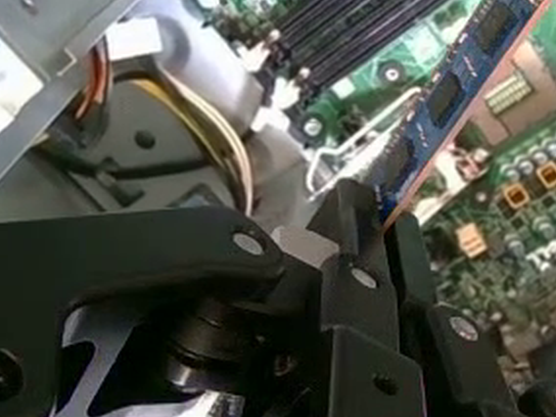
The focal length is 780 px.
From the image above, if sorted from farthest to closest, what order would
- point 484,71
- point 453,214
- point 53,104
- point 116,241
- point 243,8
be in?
point 453,214 → point 243,8 → point 53,104 → point 484,71 → point 116,241

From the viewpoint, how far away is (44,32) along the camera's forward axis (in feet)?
0.72

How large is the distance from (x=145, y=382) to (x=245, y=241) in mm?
24

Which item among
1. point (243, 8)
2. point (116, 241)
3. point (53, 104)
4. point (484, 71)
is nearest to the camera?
point (116, 241)

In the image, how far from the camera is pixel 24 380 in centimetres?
7.5

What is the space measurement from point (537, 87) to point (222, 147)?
14.4 cm

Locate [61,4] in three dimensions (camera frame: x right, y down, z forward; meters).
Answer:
(-0.064, -0.060, 0.239)

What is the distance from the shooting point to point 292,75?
34.3cm

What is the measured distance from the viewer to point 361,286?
0.12m

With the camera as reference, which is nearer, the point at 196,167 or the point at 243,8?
the point at 243,8

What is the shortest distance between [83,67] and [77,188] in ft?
0.30

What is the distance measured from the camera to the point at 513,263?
383 millimetres

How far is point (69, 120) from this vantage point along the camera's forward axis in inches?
12.18

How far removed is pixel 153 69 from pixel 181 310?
0.26 meters

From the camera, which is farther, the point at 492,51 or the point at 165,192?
the point at 165,192

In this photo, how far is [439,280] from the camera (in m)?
0.39

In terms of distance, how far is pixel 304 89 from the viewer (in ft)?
1.10

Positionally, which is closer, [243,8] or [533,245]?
[243,8]

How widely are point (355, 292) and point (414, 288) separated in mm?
18

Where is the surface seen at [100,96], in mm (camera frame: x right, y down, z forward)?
(-70, -44, 315)

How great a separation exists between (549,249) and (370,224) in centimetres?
26.4

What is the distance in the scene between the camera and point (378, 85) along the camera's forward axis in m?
0.35

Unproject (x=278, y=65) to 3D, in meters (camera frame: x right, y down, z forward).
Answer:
(0.001, -0.060, 0.332)
